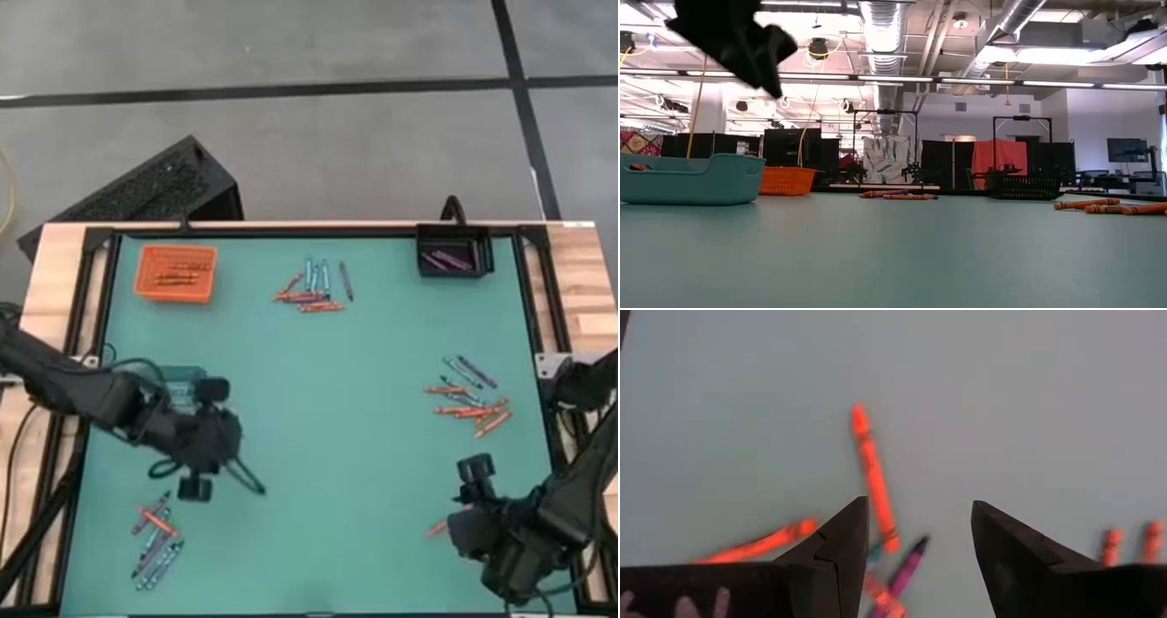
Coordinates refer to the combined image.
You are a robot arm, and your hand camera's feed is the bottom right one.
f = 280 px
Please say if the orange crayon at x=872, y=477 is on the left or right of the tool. Left.
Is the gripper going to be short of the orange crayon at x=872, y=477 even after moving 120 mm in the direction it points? No.
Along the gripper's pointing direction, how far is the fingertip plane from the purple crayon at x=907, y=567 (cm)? 4.0 cm.
